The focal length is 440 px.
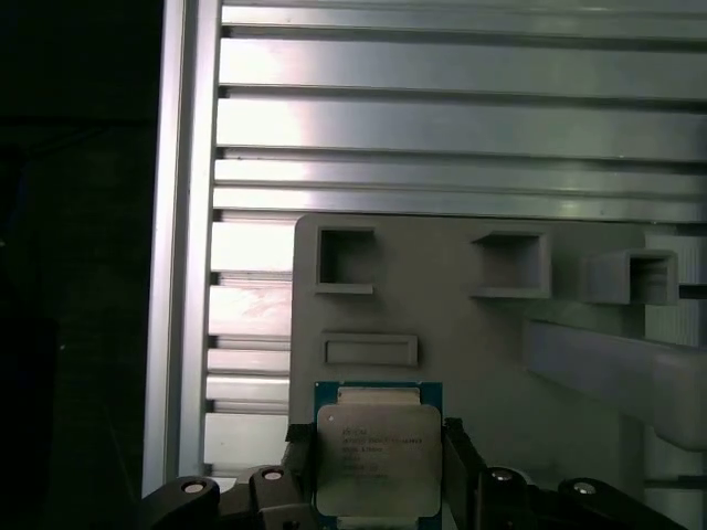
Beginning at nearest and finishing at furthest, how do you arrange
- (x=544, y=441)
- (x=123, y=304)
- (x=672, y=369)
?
(x=672, y=369), (x=544, y=441), (x=123, y=304)

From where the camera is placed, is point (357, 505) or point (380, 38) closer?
point (357, 505)

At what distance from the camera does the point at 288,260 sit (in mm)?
276

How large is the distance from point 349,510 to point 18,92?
141.2 centimetres

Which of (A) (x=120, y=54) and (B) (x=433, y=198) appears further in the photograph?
(A) (x=120, y=54)

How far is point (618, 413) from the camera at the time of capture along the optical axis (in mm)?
267

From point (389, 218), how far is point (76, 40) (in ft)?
4.146

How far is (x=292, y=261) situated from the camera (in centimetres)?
27.6

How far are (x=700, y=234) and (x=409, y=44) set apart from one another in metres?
0.224

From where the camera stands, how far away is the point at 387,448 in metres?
0.149

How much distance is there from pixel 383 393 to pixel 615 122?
244 millimetres

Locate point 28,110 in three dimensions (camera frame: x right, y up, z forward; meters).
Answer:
(-0.837, 0.411, 1.122)

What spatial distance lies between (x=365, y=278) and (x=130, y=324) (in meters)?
1.028

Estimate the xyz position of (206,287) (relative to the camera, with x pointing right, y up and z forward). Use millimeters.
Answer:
(-91, -11, 275)

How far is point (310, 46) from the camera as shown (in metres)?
0.281

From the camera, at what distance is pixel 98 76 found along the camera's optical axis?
112.3cm

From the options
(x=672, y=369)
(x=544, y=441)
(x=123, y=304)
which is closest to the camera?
(x=672, y=369)

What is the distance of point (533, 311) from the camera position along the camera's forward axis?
269 millimetres

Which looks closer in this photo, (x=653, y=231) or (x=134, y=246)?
(x=653, y=231)

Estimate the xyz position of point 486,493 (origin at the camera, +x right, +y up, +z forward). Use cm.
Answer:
(3.2, -5.3, 10.3)

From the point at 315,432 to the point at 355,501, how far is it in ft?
0.088

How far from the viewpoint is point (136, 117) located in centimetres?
112.2

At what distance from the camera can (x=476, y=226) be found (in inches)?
10.66
